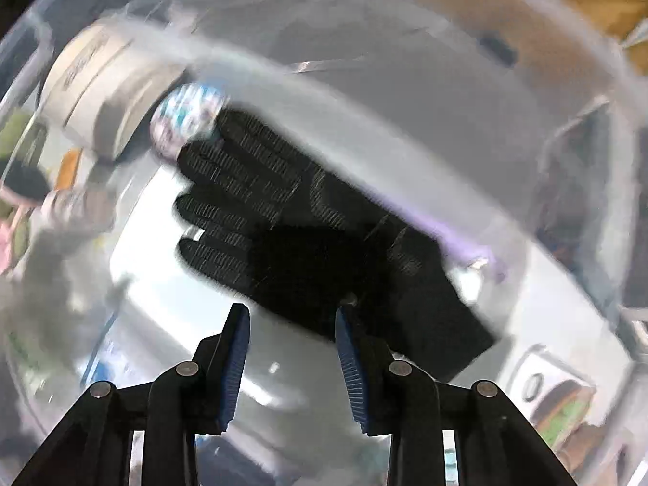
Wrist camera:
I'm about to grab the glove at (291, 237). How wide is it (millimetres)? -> 99 millimetres
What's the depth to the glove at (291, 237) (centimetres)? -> 19.8 centimetres
